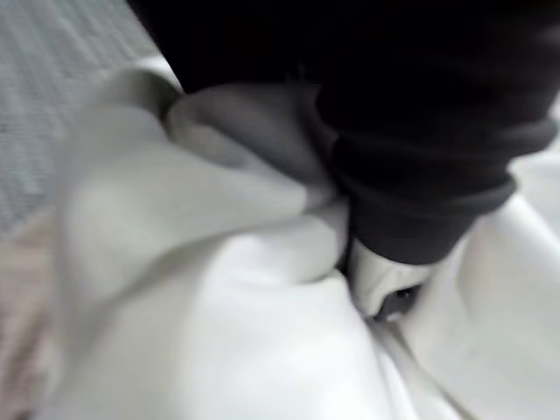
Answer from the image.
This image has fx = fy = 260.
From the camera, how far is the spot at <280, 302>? Around 7.5 cm.
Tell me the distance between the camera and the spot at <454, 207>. Around 6.6 cm.
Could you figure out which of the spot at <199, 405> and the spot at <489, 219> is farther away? The spot at <489, 219>.
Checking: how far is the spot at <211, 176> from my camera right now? Around 7.6 cm.
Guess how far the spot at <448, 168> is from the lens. Around 6.3 cm.
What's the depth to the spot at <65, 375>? Around 6.6 cm.
